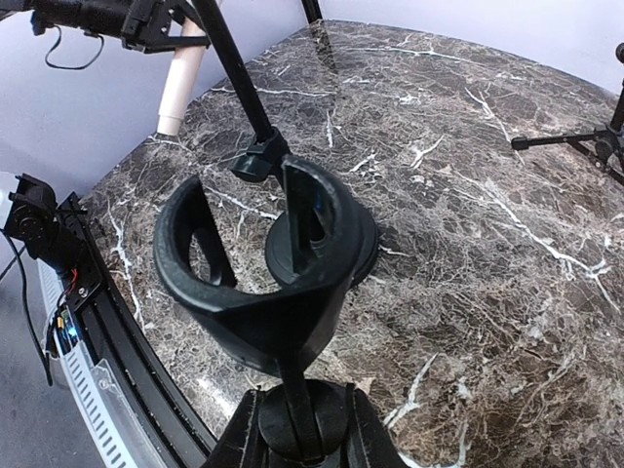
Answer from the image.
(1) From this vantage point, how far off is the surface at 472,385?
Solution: approx. 222 mm
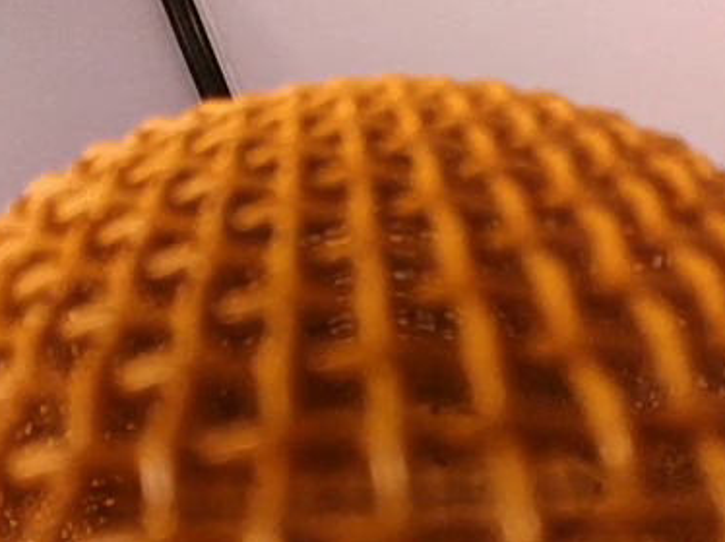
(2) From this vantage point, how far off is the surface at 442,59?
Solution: approx. 685 mm
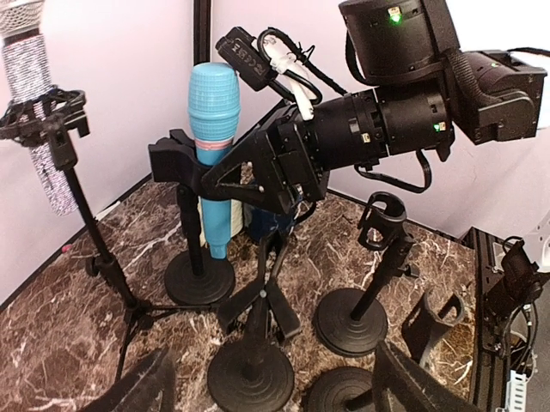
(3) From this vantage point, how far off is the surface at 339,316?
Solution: approx. 389 mm
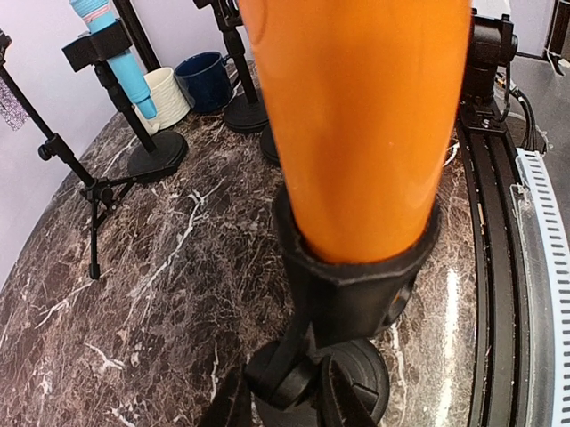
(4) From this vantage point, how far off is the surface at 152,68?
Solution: approx. 754 mm
